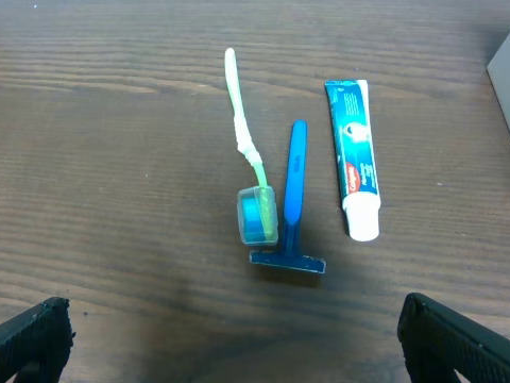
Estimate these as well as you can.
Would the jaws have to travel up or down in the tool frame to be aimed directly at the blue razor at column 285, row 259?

down

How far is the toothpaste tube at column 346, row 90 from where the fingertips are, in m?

0.214 meters

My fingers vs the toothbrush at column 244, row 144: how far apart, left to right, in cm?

right: 1.3 centimeters

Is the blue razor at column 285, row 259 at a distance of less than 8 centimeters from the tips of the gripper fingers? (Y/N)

N

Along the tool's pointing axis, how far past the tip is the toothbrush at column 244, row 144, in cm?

17.0 centimeters

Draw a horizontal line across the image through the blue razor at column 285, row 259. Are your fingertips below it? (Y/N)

Y

